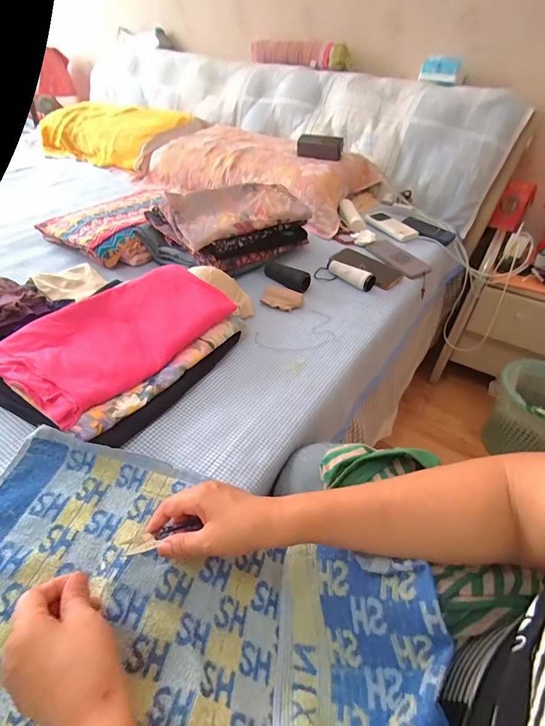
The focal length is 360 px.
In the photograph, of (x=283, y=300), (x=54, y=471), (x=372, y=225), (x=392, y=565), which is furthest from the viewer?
(x=372, y=225)

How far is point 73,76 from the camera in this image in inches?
74.85

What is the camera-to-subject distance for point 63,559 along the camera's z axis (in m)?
0.356

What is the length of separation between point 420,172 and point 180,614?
1.241 meters

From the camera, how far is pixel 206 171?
107.2cm

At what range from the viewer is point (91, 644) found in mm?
265

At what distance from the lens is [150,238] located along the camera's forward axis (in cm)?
78.3

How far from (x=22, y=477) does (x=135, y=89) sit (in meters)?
1.704

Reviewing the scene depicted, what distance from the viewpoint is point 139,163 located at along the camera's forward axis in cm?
121.2

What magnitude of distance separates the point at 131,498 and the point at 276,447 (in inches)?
7.36

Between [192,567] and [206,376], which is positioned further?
[206,376]

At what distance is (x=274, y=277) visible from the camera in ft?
2.603

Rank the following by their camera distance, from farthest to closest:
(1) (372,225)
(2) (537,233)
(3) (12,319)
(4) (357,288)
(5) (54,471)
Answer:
(2) (537,233) → (1) (372,225) → (4) (357,288) → (3) (12,319) → (5) (54,471)

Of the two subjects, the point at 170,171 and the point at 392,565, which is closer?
the point at 392,565

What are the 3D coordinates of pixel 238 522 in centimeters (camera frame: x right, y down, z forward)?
(-3.0, 14.4, 32.9)

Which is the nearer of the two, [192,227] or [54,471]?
[54,471]

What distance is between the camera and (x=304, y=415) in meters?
0.535

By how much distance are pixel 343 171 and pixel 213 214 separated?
1.747 ft

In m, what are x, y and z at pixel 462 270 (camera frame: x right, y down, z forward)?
(0.587, -0.285, 1.129)

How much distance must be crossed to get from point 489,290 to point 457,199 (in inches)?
11.59

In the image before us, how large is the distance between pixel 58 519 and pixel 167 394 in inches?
7.67

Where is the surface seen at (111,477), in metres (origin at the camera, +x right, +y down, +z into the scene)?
(-0.187, 0.133, 0.425)

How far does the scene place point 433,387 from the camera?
1249mm
